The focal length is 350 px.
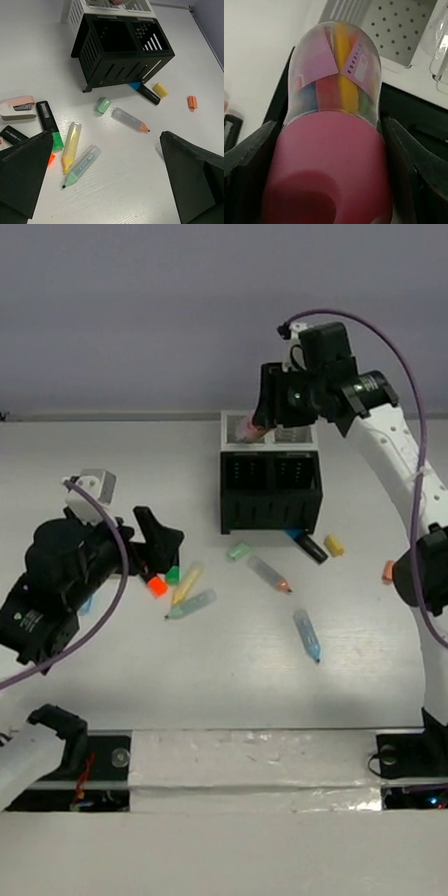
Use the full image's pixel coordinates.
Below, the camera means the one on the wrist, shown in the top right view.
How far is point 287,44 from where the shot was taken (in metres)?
0.41

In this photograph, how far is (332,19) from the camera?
0.902 ft

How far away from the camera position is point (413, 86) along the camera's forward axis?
23.9 cm

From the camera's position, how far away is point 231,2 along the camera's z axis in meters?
0.43

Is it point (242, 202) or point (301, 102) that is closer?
point (242, 202)

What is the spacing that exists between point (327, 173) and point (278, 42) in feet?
1.08

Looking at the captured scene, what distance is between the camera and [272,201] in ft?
0.34

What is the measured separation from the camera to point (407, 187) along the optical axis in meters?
0.09

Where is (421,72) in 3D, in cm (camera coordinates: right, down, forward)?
(5.8, -2.7, 23.7)

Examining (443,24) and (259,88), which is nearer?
(443,24)

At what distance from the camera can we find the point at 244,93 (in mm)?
427

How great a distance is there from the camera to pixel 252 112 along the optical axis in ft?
1.40

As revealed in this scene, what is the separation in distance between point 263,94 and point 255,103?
0.01 m

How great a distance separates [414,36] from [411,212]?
0.903 feet

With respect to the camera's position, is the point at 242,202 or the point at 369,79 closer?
the point at 242,202

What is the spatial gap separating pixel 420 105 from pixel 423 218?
169 mm

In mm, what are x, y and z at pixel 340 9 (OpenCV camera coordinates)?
(4, -84, 281)
